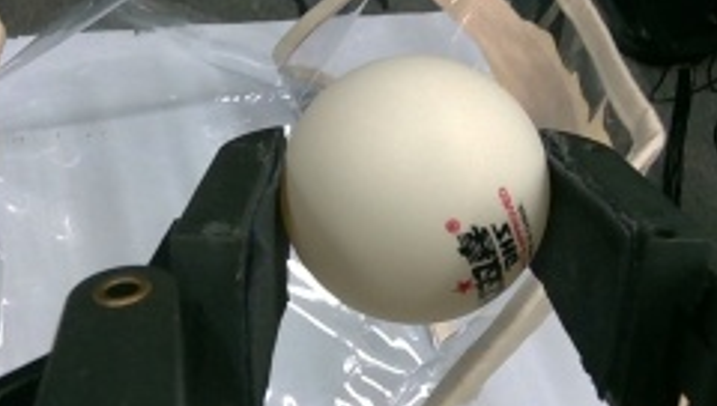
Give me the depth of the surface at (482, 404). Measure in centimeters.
36.5 cm
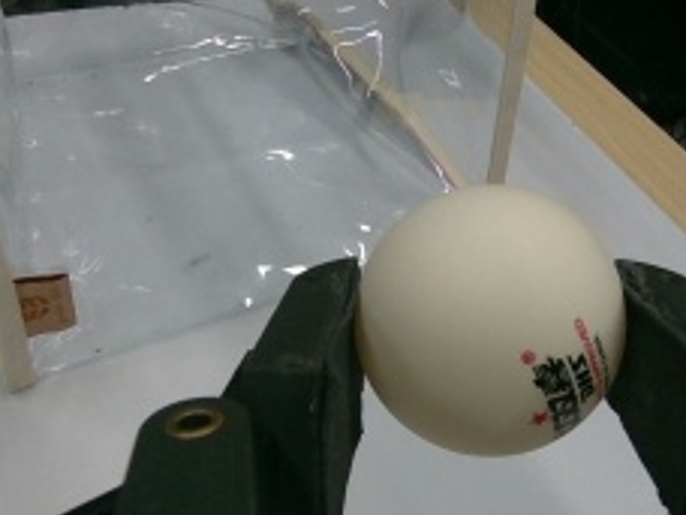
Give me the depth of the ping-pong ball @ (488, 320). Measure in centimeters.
7.1 cm
